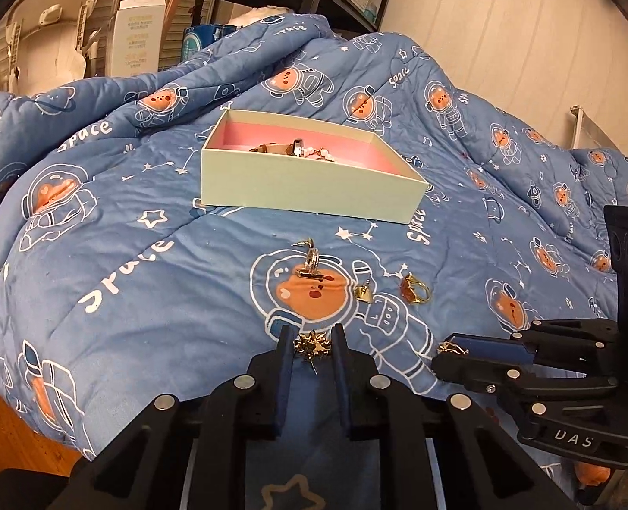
Operator: Tell me which of the pale green box near (309, 189) and the gold star-shaped earring near (312, 346) sits nearer to the lens.
Robot: The gold star-shaped earring.
Operator: What's the camera's distance to the blue quilt near (141, 301), in inches?
Robot: It's roughly 4.5 in from the lens.
Operator: Report the depth value at the spot at (247, 349). In inches, please.
Robot: The spot at (247, 349) sits about 4.6 in away.
Operator: What's the range from the camera to the spot at (354, 460), in inches?
Robot: 3.3 in.
Operator: The spot at (192, 75) and the spot at (245, 99): which is further from the camera?
Robot: The spot at (245, 99), I'd say.
Operator: From the pale green box near (309, 189), how far is the gold star-shaped earring near (312, 346), in inches?
Robot: roughly 5.2 in
